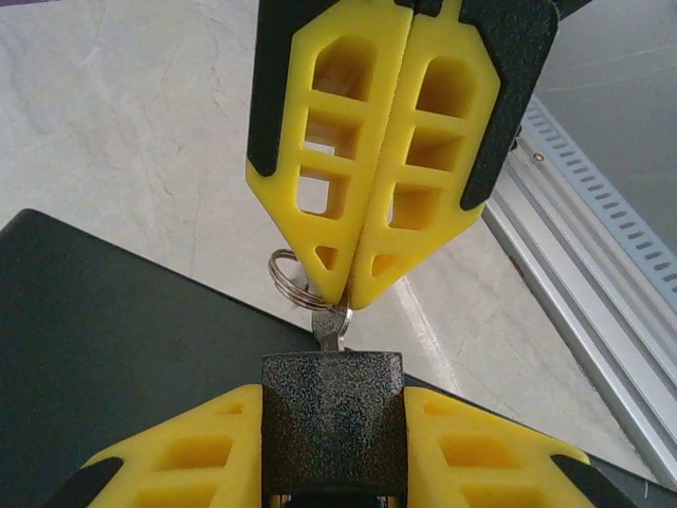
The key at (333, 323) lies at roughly 10 cm from the camera.
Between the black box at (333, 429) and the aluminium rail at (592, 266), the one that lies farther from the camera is the aluminium rail.
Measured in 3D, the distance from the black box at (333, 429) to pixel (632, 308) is 34 cm.
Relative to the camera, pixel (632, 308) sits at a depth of 33 cm.
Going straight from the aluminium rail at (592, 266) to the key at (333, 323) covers 32 cm.
